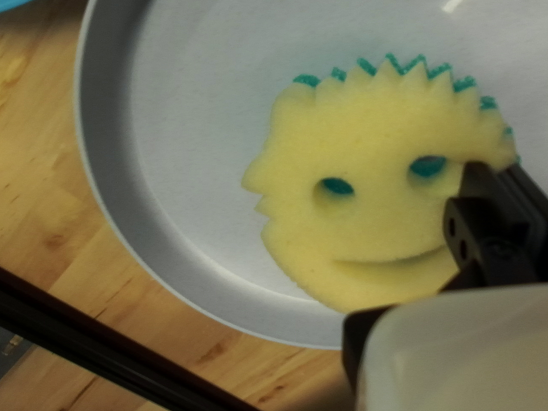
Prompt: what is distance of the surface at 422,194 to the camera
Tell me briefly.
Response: The depth of the surface at 422,194 is 6.0in.

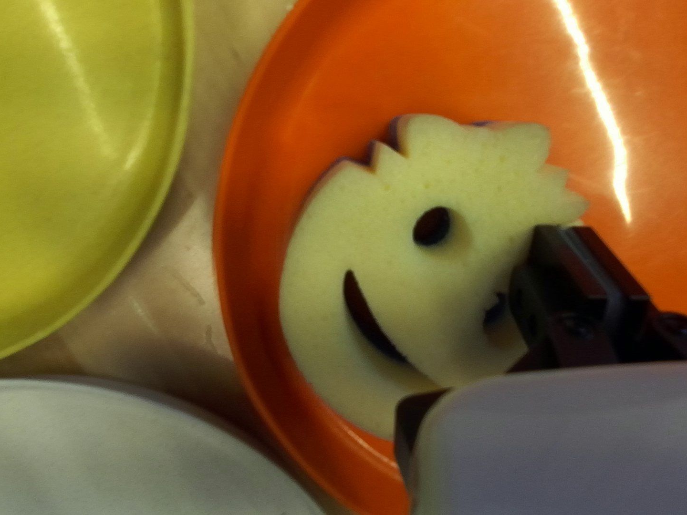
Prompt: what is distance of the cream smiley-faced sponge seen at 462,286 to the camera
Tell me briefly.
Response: The depth of the cream smiley-faced sponge seen at 462,286 is 6.1in.

